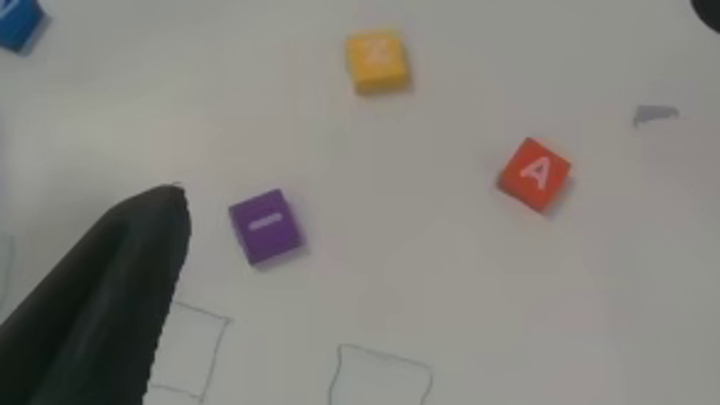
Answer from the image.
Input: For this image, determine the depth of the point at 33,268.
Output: about 16.6 inches
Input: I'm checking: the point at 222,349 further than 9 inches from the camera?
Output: yep
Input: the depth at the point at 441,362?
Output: about 16.2 inches
